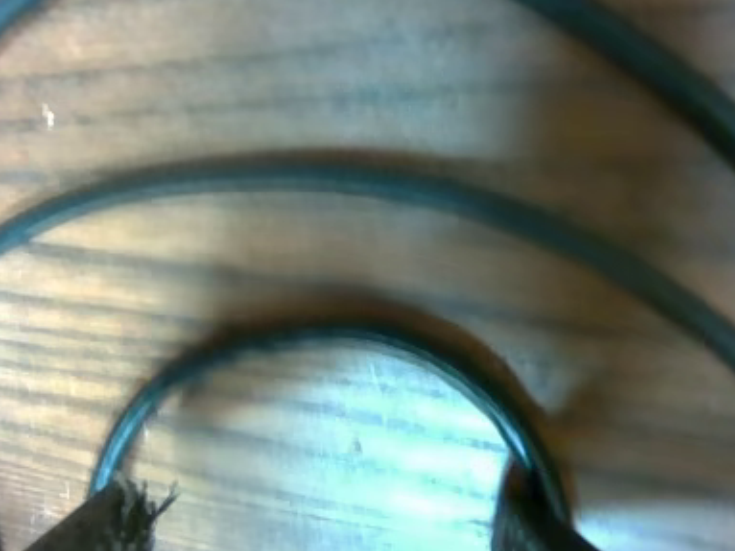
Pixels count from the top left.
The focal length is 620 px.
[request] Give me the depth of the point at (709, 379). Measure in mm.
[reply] 81 mm
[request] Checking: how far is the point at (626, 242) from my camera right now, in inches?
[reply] 3.0 in
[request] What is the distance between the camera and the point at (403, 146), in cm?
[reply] 7.8 cm
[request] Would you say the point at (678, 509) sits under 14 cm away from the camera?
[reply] yes
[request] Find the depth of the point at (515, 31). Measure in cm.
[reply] 7.0 cm
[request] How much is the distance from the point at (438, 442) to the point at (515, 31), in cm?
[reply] 5.8 cm
